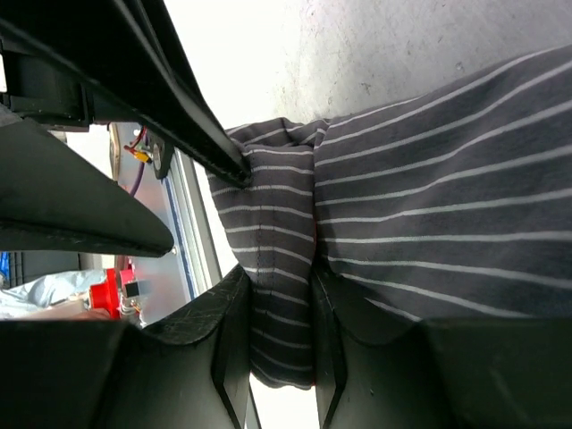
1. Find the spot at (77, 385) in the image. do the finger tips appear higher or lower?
In the image, the finger tips appear higher than the spot at (77, 385).
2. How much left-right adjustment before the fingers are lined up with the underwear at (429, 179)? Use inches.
That's 1.7 in to the right.
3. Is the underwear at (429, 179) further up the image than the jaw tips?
Yes.
